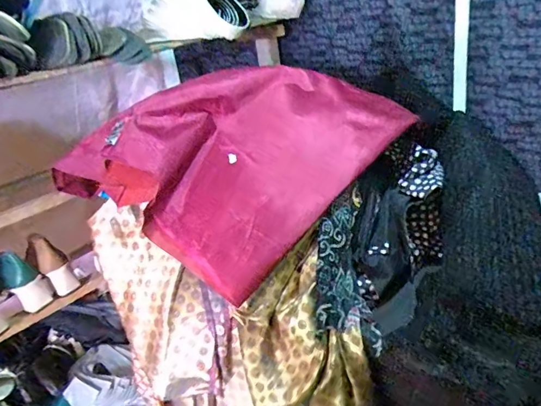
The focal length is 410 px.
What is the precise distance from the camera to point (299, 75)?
0.882 metres

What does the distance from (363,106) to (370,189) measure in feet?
0.555

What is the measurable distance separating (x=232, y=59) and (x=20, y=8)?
0.682m

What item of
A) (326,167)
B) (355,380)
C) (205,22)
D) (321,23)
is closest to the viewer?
(355,380)

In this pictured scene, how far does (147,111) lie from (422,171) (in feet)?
1.676

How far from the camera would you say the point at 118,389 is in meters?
0.870

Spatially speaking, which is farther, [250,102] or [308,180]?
[250,102]

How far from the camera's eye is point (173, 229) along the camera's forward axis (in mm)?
700

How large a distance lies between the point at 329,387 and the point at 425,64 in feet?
2.576

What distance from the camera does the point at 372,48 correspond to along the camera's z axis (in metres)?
1.072

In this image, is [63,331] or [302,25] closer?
[63,331]

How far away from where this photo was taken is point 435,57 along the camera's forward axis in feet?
3.253

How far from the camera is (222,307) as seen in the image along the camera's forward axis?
663mm

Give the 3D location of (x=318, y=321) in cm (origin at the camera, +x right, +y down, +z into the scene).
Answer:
(7.3, 18.0, 62.4)

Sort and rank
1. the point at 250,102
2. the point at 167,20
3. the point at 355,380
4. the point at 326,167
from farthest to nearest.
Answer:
the point at 167,20 → the point at 250,102 → the point at 326,167 → the point at 355,380

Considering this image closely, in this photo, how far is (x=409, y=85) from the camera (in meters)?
1.048

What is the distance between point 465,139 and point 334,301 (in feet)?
2.088

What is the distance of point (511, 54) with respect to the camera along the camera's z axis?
90.6 cm

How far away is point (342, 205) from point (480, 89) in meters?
0.542

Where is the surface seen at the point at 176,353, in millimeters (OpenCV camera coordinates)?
(-150, 241, 654)

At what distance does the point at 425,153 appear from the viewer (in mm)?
789

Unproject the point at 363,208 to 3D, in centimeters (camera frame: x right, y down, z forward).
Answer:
(16.9, 1.0, 74.4)

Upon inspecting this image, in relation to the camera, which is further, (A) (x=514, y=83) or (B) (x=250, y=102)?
(A) (x=514, y=83)
